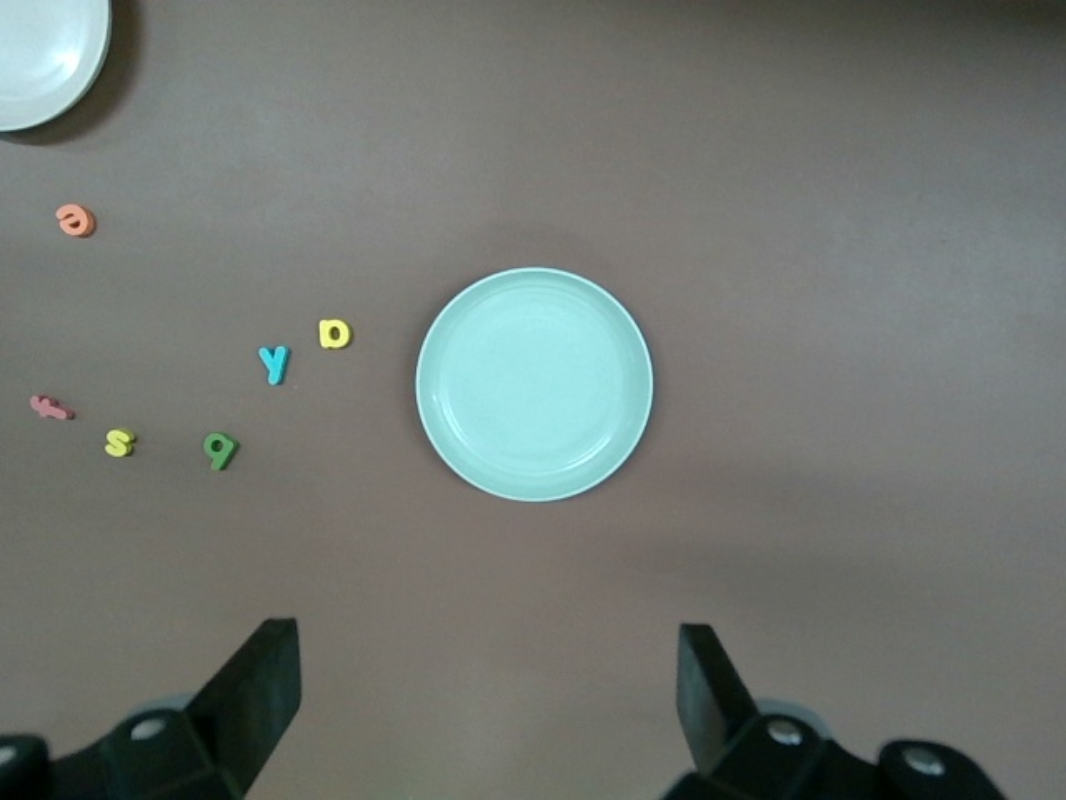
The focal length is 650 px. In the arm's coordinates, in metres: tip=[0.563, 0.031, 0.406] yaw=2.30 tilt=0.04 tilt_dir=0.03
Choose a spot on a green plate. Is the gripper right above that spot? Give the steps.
Green plate: pixel (533, 384)
Spot straight below the gripper: (532, 403)
Gap right in the picture: about 0.002 m
Gap up in the picture: about 0.017 m
Picture right, in the arm's axes = (cos(yaw), sin(yaw)) = (cos(2.30), sin(2.30)) = (-0.666, 0.746)
Picture up, in the arm's axes = (-sin(yaw), cos(yaw)) = (-0.746, -0.666)
Move = gap right * picture right + gap up * picture up = 0.002 * (-0.666, 0.746) + 0.017 * (-0.746, -0.666) = (-0.014, -0.010) m
Goal = tip + move = (0.563, 0.031) + (-0.014, -0.010) = (0.549, 0.021) m
Length of the move = sqrt((-0.014)^2 + (-0.010)^2) = 0.017 m
Lined up (within 0.02 m)? 0.017 < 0.02, so yes
